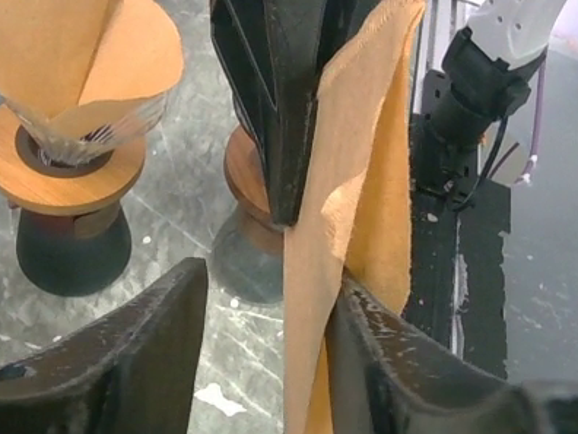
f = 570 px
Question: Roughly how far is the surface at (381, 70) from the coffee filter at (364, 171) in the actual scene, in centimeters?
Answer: 2.1 centimeters

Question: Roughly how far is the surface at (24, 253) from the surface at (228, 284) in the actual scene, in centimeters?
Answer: 16.5 centimeters

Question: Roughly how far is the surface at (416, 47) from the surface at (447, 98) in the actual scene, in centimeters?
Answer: 16.5 centimeters

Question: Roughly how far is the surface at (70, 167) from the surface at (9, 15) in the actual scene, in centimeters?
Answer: 9.9 centimeters

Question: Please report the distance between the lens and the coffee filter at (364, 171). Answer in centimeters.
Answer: 12.1 centimeters

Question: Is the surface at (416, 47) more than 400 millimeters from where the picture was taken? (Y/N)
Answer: Y

